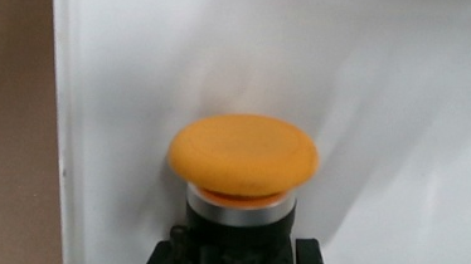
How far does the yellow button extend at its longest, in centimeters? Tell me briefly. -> Based on the photo, the length of the yellow button is estimated at 3.8 centimetres.
